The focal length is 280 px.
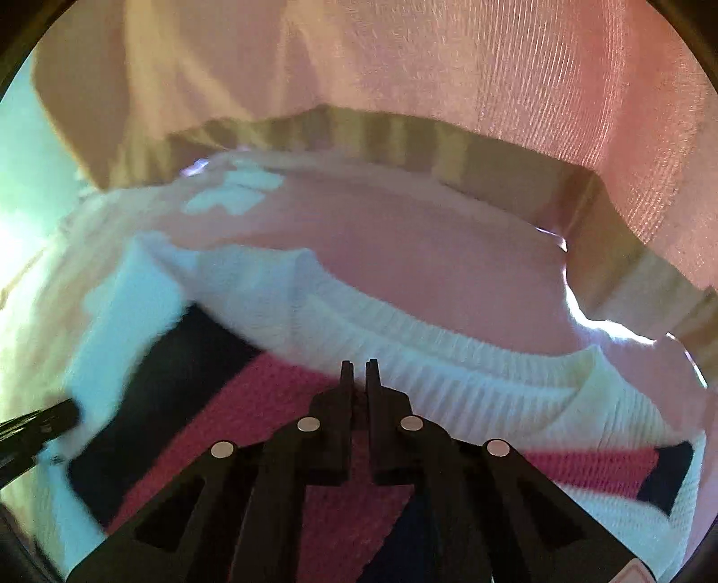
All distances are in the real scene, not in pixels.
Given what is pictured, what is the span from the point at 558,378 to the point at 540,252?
108 mm

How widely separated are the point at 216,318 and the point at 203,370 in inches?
1.23

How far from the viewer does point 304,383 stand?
11.5 centimetres

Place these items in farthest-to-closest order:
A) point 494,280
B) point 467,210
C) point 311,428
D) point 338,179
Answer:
point 338,179 > point 467,210 > point 494,280 > point 311,428

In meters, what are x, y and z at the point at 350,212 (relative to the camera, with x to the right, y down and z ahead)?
(-0.007, -0.068, 0.207)

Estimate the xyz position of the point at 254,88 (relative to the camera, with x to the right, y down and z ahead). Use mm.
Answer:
(-91, -185, 175)

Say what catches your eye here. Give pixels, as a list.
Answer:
- ribbed collar [448, 354]

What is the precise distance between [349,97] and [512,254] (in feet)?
0.583

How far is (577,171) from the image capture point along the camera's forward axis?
145 millimetres

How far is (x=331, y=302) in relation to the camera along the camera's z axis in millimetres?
144

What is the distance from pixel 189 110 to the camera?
0.626 ft

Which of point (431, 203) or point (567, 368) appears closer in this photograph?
point (567, 368)

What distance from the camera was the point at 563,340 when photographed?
0.460 ft

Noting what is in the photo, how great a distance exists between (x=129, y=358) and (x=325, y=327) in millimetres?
114

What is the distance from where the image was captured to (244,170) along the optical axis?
25.2 cm

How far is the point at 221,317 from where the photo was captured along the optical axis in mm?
134

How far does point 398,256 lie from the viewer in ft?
0.588

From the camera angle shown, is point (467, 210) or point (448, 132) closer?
point (448, 132)
